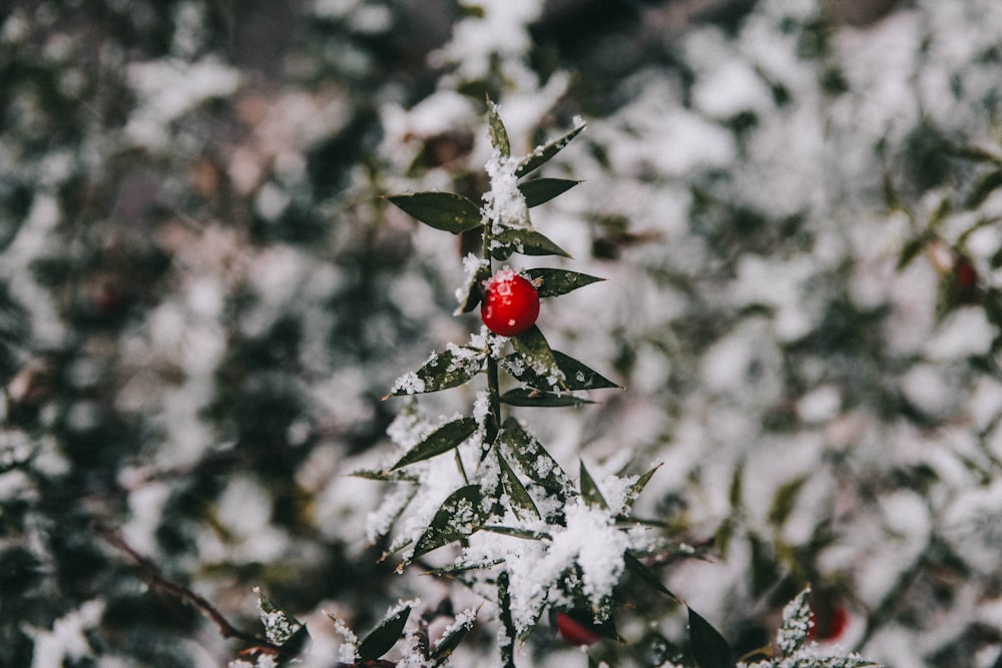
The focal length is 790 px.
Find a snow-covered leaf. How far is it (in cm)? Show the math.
Pixel: (440, 210)
Endpoints: (387, 197), (480, 219)
Size in the image = sqrt((480 - 387)**2 + (219 - 197)**2) = 96 px
Physical size ~ 1.7 cm
Depth = focal length * physical size / size in the image = 790 * 1.7 / 96 = 14.0 cm
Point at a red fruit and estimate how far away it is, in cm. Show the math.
Pixel: (509, 303)
Endpoints: (508, 269), (510, 336)
Size in the image = sqrt((510 - 508)**2 + (336 - 269)**2) = 67 px
Physical size ~ 1.1 cm
Depth = focal length * physical size / size in the image = 790 * 1.1 / 67 = 13.0 cm
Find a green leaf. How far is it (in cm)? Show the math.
Pixel: (553, 381)
Endpoints: (500, 365), (618, 386)
Size in the image = sqrt((618 - 500)**2 + (386 - 365)**2) = 120 px
Physical size ~ 2.1 cm
Depth = focal length * physical size / size in the image = 790 * 2.1 / 120 = 13.8 cm
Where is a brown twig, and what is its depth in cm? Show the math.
Pixel: (186, 595)
Endpoints: (98, 531), (287, 653)
Size in the image = sqrt((287 - 98)**2 + (653 - 531)**2) = 225 px
Physical size ~ 5.1 cm
Depth = focal length * physical size / size in the image = 790 * 5.1 / 225 = 17.9 cm
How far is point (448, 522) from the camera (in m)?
0.141
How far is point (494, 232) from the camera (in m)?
0.140
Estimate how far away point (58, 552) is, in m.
0.232
